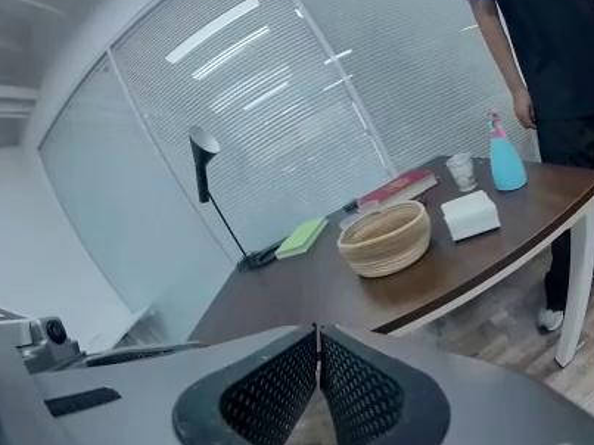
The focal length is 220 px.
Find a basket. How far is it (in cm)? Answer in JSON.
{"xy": [386, 240], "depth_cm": 39.8}
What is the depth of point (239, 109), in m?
1.059
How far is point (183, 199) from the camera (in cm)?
115.9
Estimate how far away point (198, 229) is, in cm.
120.6
